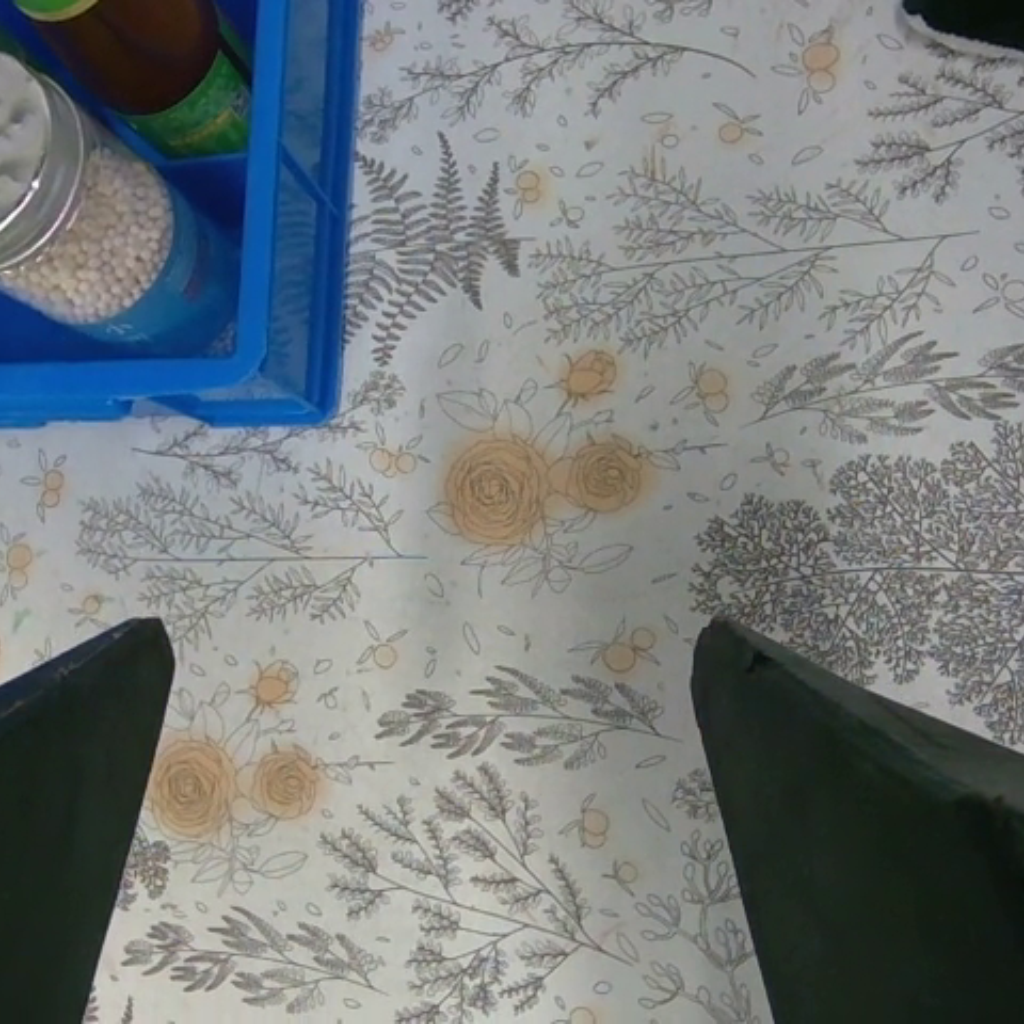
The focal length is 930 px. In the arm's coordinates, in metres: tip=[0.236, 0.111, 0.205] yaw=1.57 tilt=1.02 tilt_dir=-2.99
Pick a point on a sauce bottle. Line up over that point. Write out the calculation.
Sauce bottle: pixel (148, 52)
Where the gripper would land: (567, 638)
Error right in the picture ~ -0.115 m
Error up in the picture ~ 0.184 m
Picture right, in the arm's axes = (cos(yaw), sin(yaw)) = (cos(1.57), sin(1.57)) = (0.001, 1.000)
Picture up, in the arm's axes = (-sin(yaw), cos(yaw)) = (-1.000, 0.001)
Move = error right * picture right + error up * picture up = -0.115 * (0.001, 1.000) + 0.184 * (-1.000, 0.001) = (-0.184, -0.115) m
Target = tip + move = (0.236, 0.111) + (-0.184, -0.115) = (0.052, -0.004) m
Distance to move = sqrt((-0.184)**2 + (-0.115)**2) = 0.217 m
Lined up before moving (within 0.02 m)? 0.217 >= 0.02, so no
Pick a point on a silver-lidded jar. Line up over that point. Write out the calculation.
Silver-lidded jar: pixel (18, 193)
Where the gripper would land: (567, 638)
Error right in the picture ~ -0.120 m
Error up in the picture ~ 0.113 m
Picture right, in the arm's axes = (cos(yaw), sin(yaw)) = (cos(1.57), sin(1.57)) = (0.001, 1.000)
Picture up, in the arm's axes = (-sin(yaw), cos(yaw)) = (-1.000, 0.001)
Move = error right * picture right + error up * picture up = -0.120 * (0.001, 1.000) + 0.113 * (-1.000, 0.001) = (-0.113, -0.120) m
Target = tip + move = (0.236, 0.111) + (-0.113, -0.120) = (0.123, -0.009) m
Distance to move = sqrt((-0.113)**2 + (-0.120)**2) = 0.165 m
Lined up before moving (within 0.02 m)? 0.165 >= 0.02, so no
